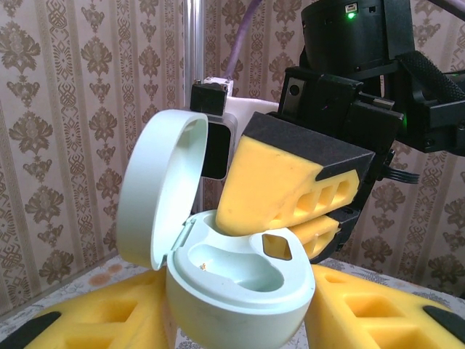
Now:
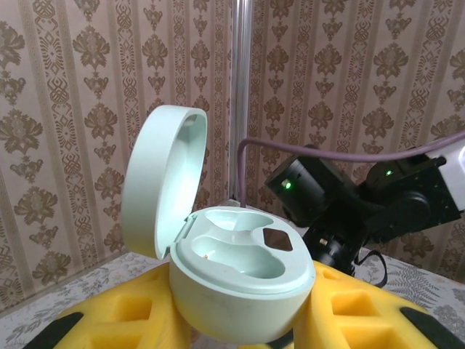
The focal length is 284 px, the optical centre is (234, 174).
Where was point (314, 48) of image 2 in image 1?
[268, 56]
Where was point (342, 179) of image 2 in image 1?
moved
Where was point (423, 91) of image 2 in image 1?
hidden
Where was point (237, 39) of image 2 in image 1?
[189, 47]
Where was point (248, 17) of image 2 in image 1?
[200, 24]
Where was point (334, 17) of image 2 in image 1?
[286, 26]
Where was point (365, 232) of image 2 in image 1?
moved
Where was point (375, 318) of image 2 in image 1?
on the gripper
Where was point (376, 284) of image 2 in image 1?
hidden
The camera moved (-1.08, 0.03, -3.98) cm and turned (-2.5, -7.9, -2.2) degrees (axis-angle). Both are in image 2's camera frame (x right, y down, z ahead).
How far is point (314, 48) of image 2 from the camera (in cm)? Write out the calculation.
Same point in image 1: (268, 56)
Lens distortion: small
Corrected for the turn = (268, 56) rotated by (2.5, 7.9, 2.2) degrees = (315, 40)
Parallax in y = 40 - 48 = -8 px, too small to triangulate
Estimated depth ≈ 70.5 cm
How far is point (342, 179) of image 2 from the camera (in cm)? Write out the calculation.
Same point in image 1: it moved, so can't triangulate
Estimated depth ≈ 29.6 cm
